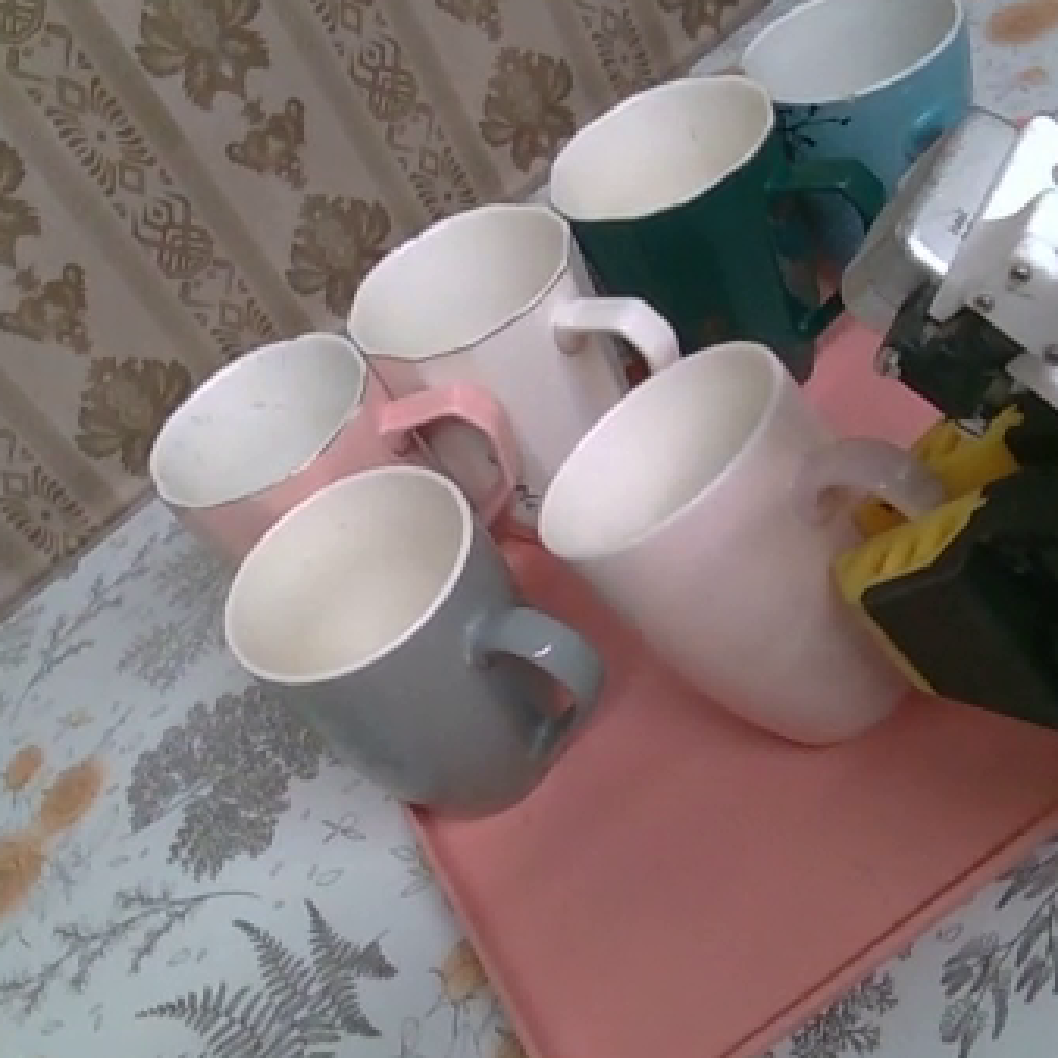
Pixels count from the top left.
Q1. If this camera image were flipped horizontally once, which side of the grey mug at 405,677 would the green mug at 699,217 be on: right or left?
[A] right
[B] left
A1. B

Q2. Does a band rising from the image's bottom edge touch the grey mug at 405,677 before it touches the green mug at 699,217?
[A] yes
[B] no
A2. A

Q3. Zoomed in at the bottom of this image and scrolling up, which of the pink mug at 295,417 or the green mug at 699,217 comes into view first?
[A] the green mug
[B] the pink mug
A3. B

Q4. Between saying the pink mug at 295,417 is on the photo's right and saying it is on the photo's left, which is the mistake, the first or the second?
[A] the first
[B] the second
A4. A

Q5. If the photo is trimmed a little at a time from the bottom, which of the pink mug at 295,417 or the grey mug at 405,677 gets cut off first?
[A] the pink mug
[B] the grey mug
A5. B

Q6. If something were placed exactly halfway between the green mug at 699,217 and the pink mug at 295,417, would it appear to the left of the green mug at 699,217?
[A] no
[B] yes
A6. B

